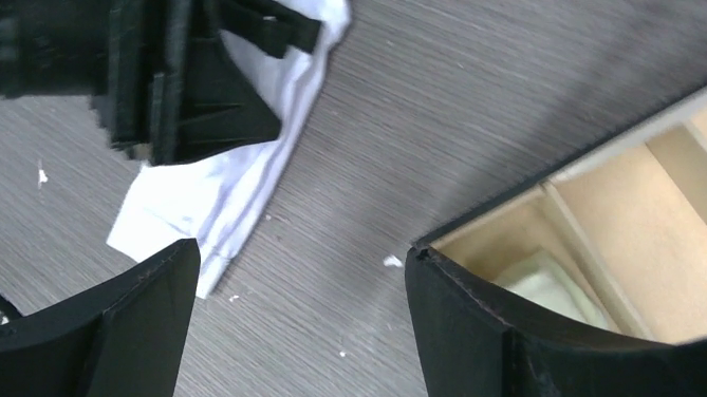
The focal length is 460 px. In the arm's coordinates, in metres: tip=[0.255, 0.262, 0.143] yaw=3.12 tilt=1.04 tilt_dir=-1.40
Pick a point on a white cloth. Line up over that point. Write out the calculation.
White cloth: pixel (202, 200)
Where the gripper would land: (370, 254)
Gap right in the image ≈ -0.097 m
Gap up in the image ≈ 0.034 m
Image right, in the arm's axes = (cos(yaw), sin(yaw)) = (cos(3.12), sin(3.12)) = (-1.000, 0.022)
Image up, in the arm's axes = (-sin(yaw), cos(yaw)) = (-0.022, -1.000)
Move = gap right × image right + gap up × image up = -0.097 × (-1.000, 0.022) + 0.034 × (-0.022, -1.000) = (0.096, -0.036) m
Target = tip + move = (0.255, 0.262) + (0.096, -0.036) = (0.351, 0.226) m
Distance to move = √(0.096² + (-0.036)²) = 0.103 m
Lined up to begin with (within 0.02 m)? 0.103 ≥ 0.02, so no
